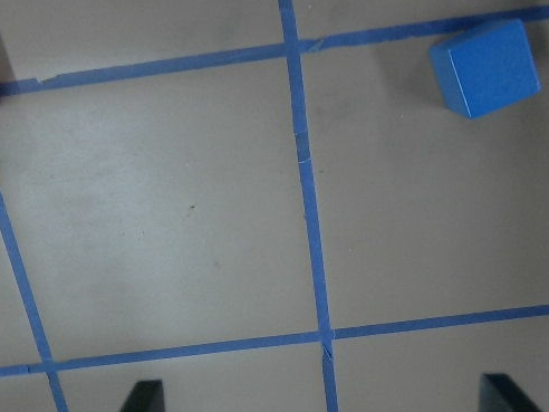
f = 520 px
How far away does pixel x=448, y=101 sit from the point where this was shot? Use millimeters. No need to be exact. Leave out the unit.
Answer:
375
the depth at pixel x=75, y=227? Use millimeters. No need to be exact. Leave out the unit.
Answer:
424
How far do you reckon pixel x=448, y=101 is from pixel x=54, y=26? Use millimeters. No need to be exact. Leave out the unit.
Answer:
292
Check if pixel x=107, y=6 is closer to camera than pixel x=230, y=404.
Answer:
yes
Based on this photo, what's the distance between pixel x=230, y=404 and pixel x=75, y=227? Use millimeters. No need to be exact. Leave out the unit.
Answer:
211
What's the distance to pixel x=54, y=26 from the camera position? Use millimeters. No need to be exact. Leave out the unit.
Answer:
376
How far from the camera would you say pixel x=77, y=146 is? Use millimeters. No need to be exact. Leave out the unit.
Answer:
403
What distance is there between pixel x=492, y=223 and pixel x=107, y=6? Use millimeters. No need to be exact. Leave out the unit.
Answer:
339
